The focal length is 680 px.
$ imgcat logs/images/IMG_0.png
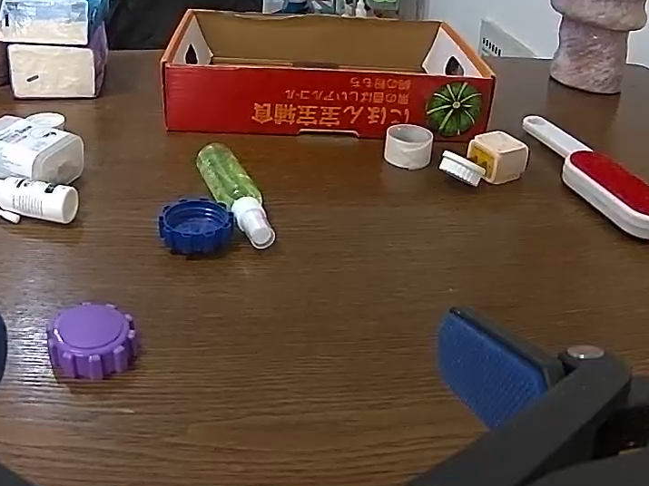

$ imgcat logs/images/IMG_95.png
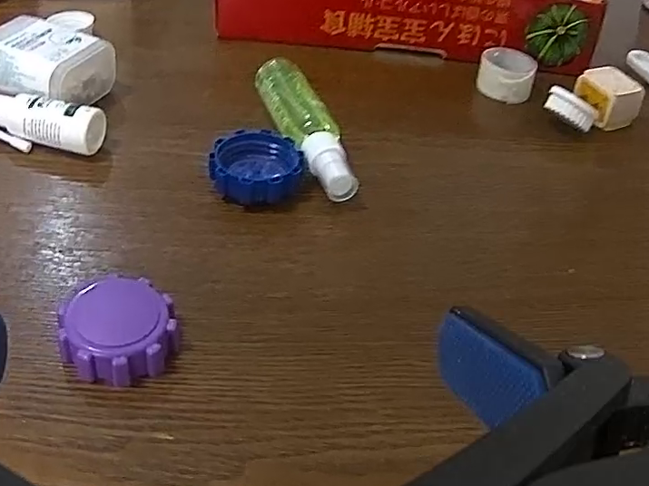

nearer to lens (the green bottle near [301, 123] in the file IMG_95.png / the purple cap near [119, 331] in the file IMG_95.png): The purple cap
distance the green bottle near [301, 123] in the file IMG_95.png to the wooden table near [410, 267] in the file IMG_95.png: 11 centimetres
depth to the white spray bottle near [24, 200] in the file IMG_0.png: 50 centimetres
